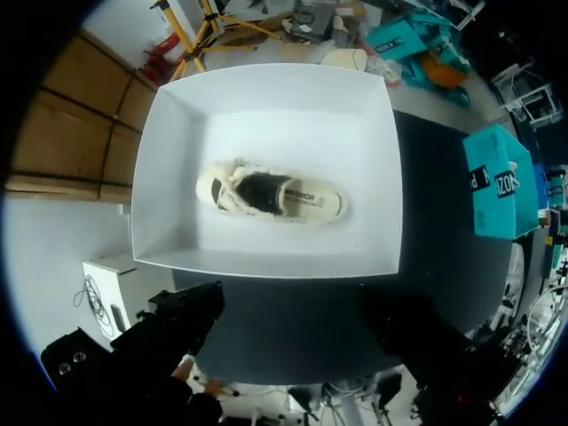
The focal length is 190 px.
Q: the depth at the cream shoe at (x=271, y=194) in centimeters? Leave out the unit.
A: 26.9
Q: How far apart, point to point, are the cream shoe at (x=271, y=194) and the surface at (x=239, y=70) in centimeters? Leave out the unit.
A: 20.5
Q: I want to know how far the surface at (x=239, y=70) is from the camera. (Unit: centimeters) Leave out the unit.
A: 21.1
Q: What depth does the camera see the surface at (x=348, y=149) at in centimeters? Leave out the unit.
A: 34.1
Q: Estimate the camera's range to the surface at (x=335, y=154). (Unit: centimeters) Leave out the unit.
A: 34.2
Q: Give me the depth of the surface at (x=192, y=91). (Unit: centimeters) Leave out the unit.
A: 24.7
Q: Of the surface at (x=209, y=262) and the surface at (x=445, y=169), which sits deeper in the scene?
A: surface at (x=445, y=169)
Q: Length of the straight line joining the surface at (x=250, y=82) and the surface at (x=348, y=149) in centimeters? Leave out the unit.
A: 22.3
